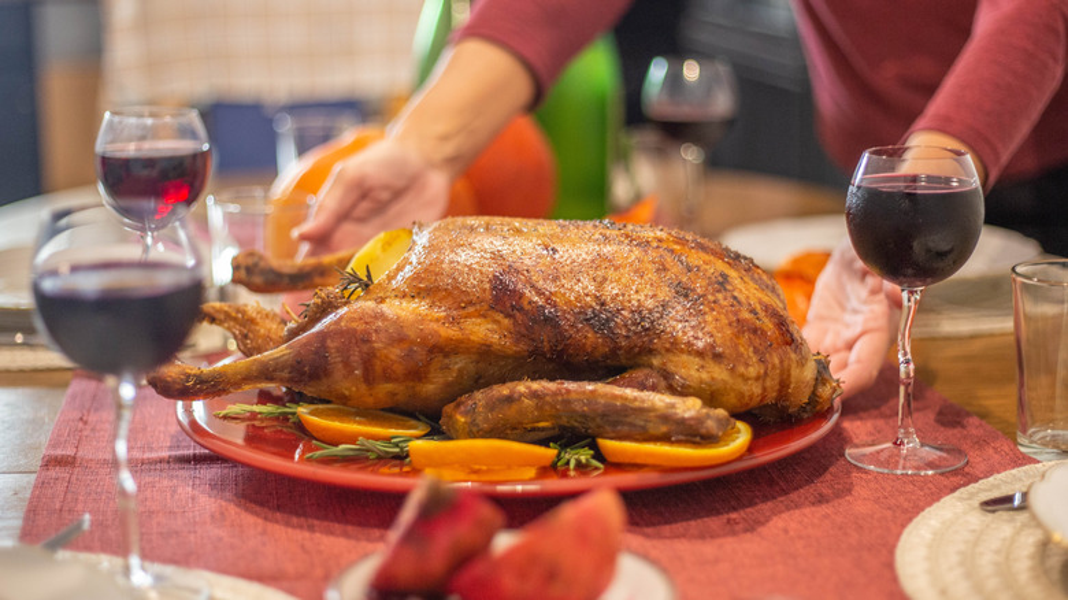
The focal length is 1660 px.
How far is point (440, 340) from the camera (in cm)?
86.8
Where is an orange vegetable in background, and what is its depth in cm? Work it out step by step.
Pixel: (470, 195)
Edges: (273, 184), (555, 170)
Apparent size = sqrt((555 - 273)^2 + (184 - 170)^2) = 282 px
Physical size: about 24.2 cm
Depth = focal length * physical size / apparent size = 1660 * 24.2 / 282 = 142.5 cm
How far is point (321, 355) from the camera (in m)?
0.866
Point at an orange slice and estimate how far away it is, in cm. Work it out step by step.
Pixel: (679, 450)
Edges: (604, 455), (748, 445)
Apparent size = sqrt((748 - 604)^2 + (455 - 445)^2) = 144 px
Physical size: about 7.1 cm
Depth = focal length * physical size / apparent size = 1660 * 7.1 / 144 = 81.8 cm
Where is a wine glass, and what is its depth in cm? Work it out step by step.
Pixel: (912, 256)
Edges: (904, 473), (918, 147)
Apparent size = sqrt((918 - 904)^2 + (473 - 147)^2) = 326 px
Physical size: about 17.1 cm
Depth = focal length * physical size / apparent size = 1660 * 17.1 / 326 = 87.1 cm
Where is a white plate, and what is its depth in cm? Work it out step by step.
Pixel: (833, 232)
Edges: (720, 237), (1041, 251)
Apparent size = sqrt((1041 - 720)^2 + (251 - 237)^2) = 321 px
Physical size: about 26.5 cm
Depth = focal length * physical size / apparent size = 1660 * 26.5 / 321 = 137.0 cm
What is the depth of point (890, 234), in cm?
86.1
